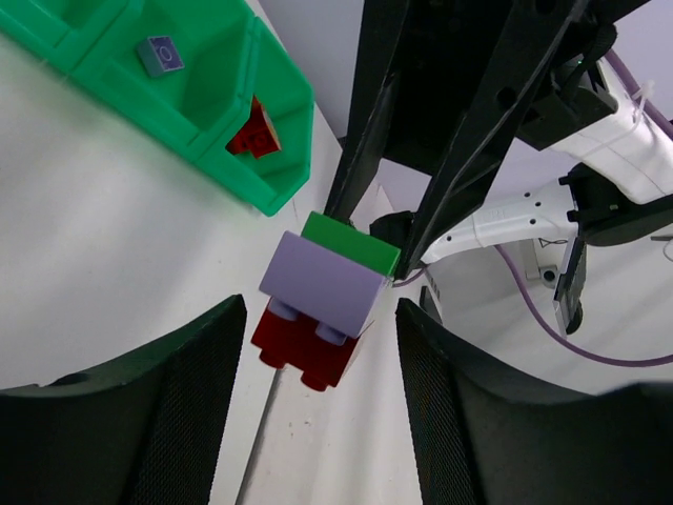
Query: How far off is the small grey-blue tile located at (160, 55) from whoever took this picture?
Result: 38.5 cm
Query: Now determine: the red brick located at (305, 347) or the point at (74, 279), which is farther from the camera?
Result: the point at (74, 279)
Query: I need to know: is the point at (47, 55) over 10 cm from the camera? Yes or no?
Result: yes
Query: So how far is the red brick located at (305, 347) from the point at (202, 118)?
Result: 33.6 cm
